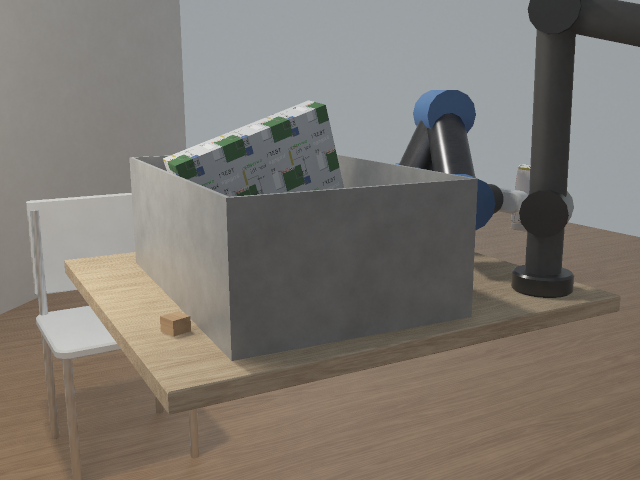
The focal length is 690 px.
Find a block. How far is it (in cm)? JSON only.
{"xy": [175, 323], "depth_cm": 101.3}
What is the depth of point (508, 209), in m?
1.439
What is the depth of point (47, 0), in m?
4.066
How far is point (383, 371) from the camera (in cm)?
301.9
